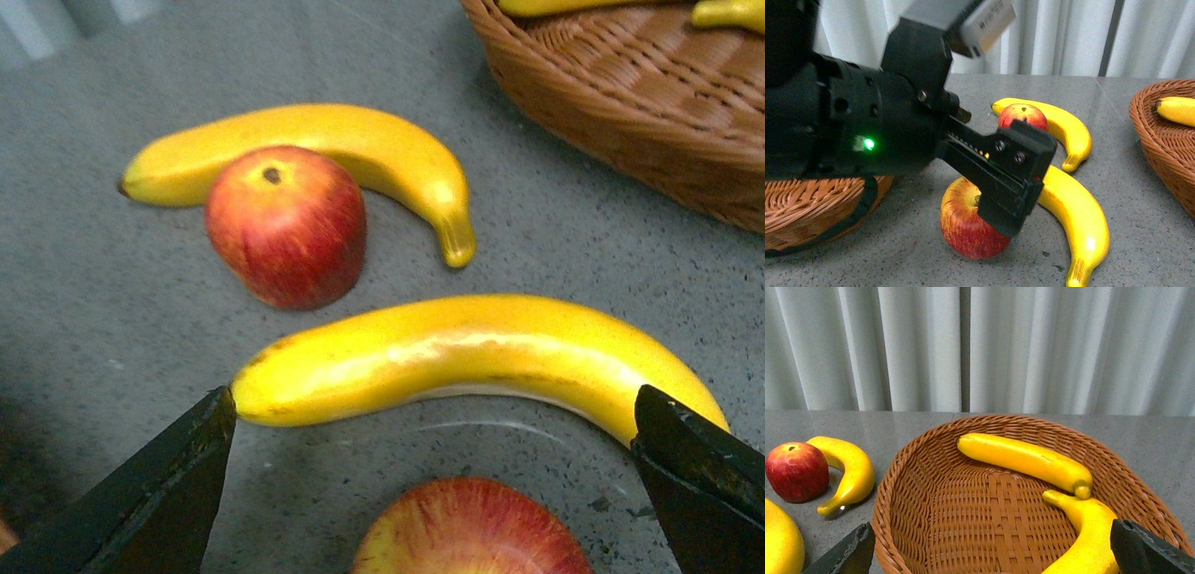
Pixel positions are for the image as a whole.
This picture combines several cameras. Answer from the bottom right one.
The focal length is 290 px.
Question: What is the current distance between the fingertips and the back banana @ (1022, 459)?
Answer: 28.2 centimeters.

